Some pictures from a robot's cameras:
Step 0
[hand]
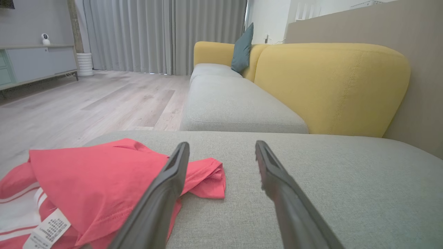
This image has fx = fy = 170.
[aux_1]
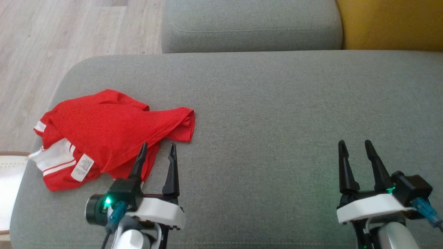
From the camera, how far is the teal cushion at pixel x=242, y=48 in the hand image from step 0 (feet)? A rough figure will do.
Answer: around 6 feet
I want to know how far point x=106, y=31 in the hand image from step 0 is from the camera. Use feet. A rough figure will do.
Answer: around 10 feet
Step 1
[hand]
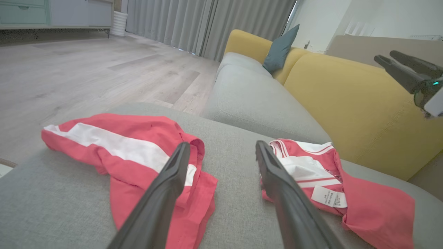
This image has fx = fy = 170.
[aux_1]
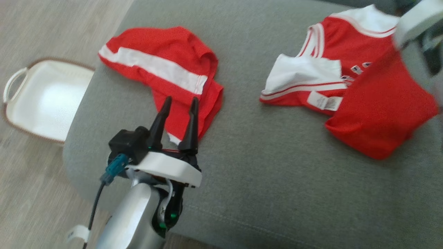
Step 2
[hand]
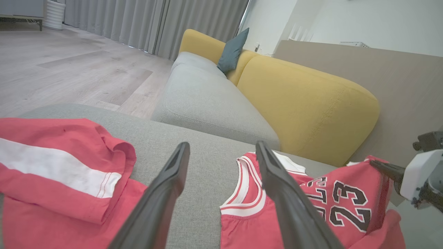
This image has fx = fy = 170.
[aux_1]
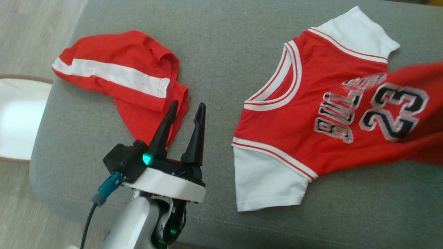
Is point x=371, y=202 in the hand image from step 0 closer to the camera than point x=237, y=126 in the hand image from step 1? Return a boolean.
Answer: true
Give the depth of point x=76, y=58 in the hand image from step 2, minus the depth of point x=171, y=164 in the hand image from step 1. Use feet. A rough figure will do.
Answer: 5 feet
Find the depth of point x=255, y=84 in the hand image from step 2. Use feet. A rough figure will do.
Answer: around 4 feet
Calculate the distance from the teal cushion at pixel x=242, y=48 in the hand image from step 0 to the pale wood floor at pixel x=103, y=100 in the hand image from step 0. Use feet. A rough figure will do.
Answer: around 5 feet
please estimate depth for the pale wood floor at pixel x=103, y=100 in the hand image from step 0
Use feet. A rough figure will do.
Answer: around 6 feet
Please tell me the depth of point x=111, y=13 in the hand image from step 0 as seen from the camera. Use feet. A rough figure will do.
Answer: around 10 feet
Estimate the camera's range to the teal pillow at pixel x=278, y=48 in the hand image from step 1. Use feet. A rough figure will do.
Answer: around 6 feet
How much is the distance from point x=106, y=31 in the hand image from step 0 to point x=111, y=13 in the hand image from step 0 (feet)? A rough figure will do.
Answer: around 1 foot
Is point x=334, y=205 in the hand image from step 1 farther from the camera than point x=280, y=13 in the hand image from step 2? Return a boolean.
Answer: false
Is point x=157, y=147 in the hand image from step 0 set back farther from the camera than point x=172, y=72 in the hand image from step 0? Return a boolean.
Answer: false
